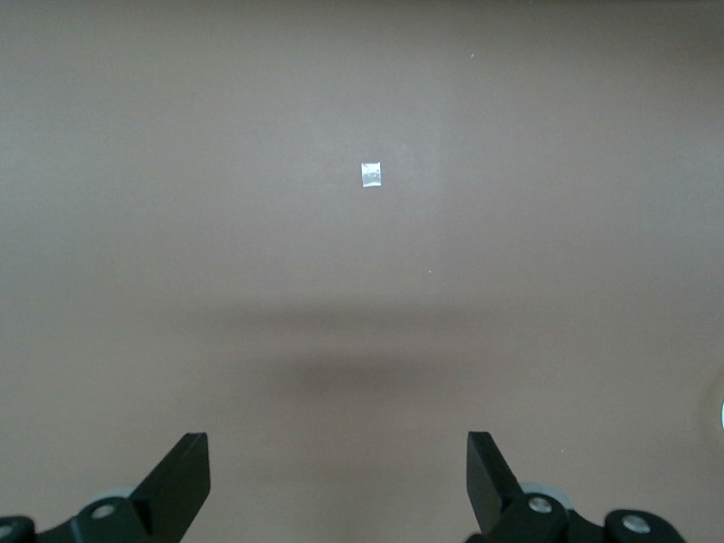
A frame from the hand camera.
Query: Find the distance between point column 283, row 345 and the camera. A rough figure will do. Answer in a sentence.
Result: Its depth is about 59 centimeters.
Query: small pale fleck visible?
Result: Yes.
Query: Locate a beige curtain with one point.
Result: I don't see a beige curtain.
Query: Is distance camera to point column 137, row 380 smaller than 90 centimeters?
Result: Yes.
